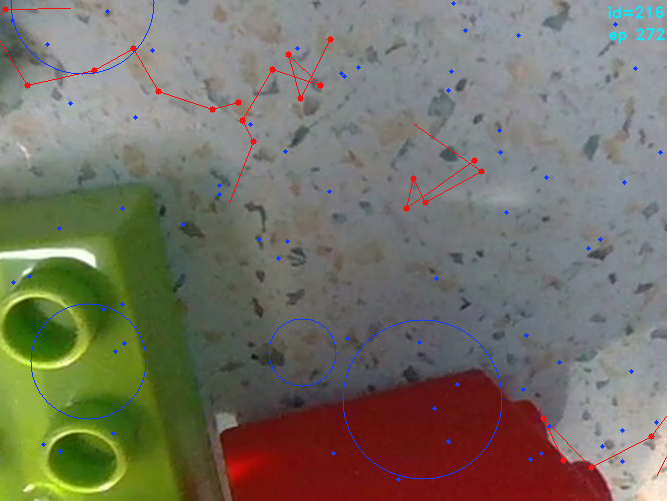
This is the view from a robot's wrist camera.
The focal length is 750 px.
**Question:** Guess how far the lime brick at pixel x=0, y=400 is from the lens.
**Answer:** 85 mm

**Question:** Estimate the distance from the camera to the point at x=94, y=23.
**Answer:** 91 mm

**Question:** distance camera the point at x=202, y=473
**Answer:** 103 mm

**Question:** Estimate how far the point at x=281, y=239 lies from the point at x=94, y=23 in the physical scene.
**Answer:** 33 mm

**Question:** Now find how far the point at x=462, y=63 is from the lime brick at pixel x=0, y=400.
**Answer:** 66 mm

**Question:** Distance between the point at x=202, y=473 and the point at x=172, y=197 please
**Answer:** 37 mm

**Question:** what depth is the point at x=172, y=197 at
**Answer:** 98 mm

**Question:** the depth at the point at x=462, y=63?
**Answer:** 92 mm

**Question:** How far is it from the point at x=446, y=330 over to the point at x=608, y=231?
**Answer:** 27 mm

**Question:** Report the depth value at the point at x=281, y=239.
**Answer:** 100 mm

